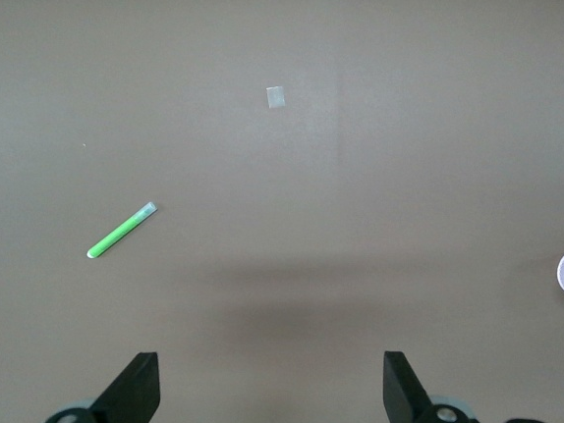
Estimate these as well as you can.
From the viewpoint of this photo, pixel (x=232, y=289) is 601 millimetres away.
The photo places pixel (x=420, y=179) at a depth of 565 millimetres.
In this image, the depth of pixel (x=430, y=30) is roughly 544 millimetres.
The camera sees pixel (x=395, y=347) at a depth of 592 millimetres.
